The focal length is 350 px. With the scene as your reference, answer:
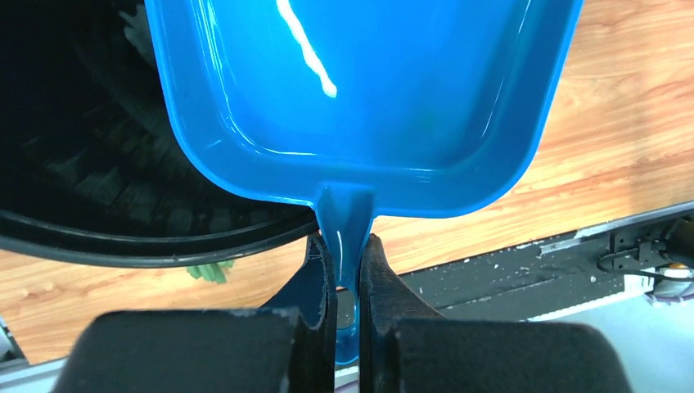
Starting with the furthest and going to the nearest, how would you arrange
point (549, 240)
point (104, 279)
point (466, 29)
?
1. point (549, 240)
2. point (104, 279)
3. point (466, 29)

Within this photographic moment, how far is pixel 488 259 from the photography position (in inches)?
18.39

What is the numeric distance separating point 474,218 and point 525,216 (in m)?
0.070

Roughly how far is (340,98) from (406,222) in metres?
0.326

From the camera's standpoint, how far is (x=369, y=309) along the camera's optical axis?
0.074 m

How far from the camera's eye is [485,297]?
0.480 meters

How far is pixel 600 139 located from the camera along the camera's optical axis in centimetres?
44.1

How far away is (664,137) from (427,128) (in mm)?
503

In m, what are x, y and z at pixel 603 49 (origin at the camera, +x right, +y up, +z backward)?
(0.292, 0.176, -0.408)

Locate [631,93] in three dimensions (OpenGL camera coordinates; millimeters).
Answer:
(341, 131, -429)

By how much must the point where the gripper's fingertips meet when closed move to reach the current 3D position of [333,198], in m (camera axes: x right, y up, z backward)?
(-0.006, 0.018, 0.024)

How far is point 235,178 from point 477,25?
93mm

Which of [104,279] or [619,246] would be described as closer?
[104,279]

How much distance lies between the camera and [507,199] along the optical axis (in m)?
0.447

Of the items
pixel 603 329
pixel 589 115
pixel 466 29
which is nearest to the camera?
pixel 466 29

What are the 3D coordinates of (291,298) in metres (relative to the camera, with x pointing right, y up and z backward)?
(-0.014, -0.022, -0.080)

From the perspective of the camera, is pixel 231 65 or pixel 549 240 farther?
pixel 549 240

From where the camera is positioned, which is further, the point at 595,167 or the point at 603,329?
the point at 603,329

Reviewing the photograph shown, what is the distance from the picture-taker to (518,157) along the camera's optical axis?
0.111m

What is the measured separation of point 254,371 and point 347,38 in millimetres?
108

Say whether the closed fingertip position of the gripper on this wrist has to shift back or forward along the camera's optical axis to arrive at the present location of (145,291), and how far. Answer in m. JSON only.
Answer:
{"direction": "forward", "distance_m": 0.265}

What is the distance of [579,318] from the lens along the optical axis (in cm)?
51.6

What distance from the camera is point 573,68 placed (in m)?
0.409

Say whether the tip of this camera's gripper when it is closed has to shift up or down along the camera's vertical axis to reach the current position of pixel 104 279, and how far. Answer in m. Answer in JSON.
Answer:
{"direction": "down", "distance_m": 0.074}

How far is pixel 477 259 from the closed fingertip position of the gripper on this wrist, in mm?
361

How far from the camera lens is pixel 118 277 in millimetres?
405

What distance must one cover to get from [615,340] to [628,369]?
0.223 feet
